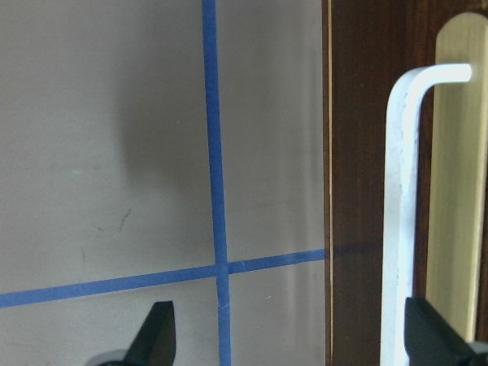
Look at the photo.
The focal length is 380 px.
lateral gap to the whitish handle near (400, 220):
Right: 48 millimeters.
